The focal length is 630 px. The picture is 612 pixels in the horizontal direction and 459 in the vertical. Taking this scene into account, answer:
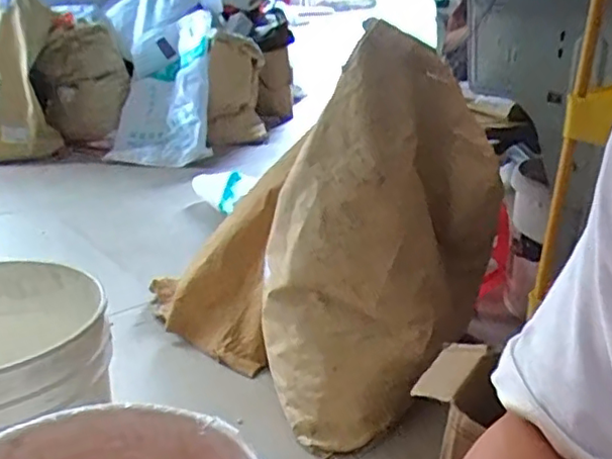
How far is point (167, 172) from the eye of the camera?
251.2 centimetres

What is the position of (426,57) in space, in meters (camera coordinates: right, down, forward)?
(0.185, -0.265, 0.975)

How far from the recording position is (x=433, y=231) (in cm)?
106.6

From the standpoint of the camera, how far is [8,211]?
76.34 inches

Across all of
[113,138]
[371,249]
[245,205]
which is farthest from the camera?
[113,138]

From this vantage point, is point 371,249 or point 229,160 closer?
point 371,249

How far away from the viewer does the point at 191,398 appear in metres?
1.18

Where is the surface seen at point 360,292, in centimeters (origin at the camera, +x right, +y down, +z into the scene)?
(8.8, 10.2, 102.3)

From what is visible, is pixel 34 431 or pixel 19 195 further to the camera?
pixel 19 195

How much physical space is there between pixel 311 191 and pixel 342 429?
1.301 ft

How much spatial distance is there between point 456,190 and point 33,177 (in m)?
1.75

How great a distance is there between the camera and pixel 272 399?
1.18 meters

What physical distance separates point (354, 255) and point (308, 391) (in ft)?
0.83

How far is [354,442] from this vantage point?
1049mm

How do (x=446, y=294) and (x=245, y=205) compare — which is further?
(x=245, y=205)

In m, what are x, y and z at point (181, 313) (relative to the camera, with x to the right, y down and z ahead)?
(-0.266, 0.180, 1.345)

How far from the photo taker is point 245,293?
1372 mm

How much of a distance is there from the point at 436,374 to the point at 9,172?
2.06 m

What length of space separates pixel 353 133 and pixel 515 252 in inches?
26.18

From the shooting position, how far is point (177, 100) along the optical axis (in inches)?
108.33

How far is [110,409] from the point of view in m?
0.62

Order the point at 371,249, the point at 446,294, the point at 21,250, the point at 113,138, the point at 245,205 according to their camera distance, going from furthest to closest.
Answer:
the point at 113,138
the point at 21,250
the point at 245,205
the point at 446,294
the point at 371,249

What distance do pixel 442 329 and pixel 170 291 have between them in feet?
2.07
